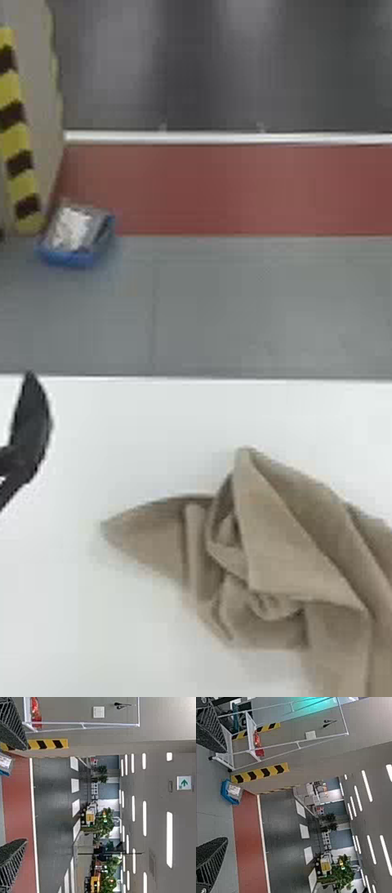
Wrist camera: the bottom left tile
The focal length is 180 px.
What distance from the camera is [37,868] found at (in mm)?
3067

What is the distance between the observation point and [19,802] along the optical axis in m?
2.499

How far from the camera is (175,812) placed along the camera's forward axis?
12.222 feet

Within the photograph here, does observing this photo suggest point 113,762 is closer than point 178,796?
No

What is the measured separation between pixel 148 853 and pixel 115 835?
5.461 metres

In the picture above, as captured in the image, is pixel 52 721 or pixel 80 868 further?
pixel 80 868

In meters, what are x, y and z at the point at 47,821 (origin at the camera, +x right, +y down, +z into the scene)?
(-1.066, 0.564, 3.753)

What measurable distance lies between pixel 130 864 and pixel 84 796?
4657mm

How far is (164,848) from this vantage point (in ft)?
14.554

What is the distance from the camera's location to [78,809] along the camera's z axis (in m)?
8.167

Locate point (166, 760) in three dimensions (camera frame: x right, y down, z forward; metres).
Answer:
(1.618, -0.825, 4.190)

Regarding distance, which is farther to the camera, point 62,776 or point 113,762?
point 113,762

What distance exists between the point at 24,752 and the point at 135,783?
21.404 feet

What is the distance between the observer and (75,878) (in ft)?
21.715

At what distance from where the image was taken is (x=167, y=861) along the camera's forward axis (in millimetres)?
4131

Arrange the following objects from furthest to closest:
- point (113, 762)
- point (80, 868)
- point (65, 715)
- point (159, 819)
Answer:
1. point (113, 762)
2. point (80, 868)
3. point (159, 819)
4. point (65, 715)

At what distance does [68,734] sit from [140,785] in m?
5.489

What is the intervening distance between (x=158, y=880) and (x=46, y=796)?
3874 millimetres

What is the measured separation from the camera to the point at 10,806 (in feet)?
7.365

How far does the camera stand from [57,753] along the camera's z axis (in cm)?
245.3

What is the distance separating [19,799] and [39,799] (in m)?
0.792

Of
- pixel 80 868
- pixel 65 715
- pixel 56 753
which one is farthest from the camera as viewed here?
pixel 80 868

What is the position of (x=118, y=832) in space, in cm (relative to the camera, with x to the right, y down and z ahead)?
(133.2, 238.1, 1135.7)
